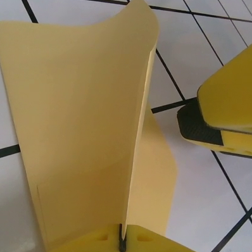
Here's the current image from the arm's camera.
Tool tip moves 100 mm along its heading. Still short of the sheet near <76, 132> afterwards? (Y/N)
N
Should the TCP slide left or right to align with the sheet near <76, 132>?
My answer: left.
